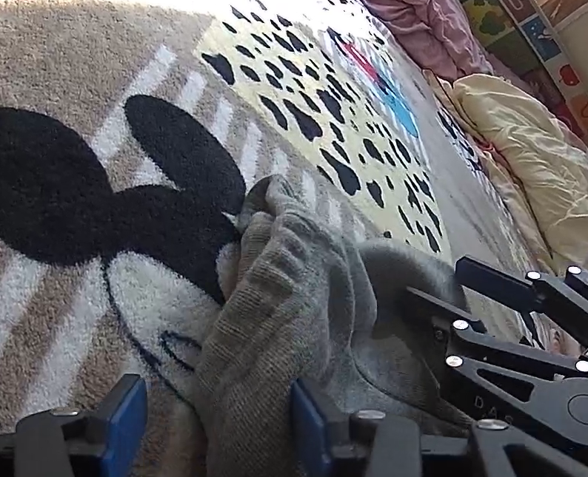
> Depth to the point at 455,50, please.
129.3 cm
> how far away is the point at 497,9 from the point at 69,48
165.8 cm
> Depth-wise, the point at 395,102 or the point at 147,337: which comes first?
The point at 147,337
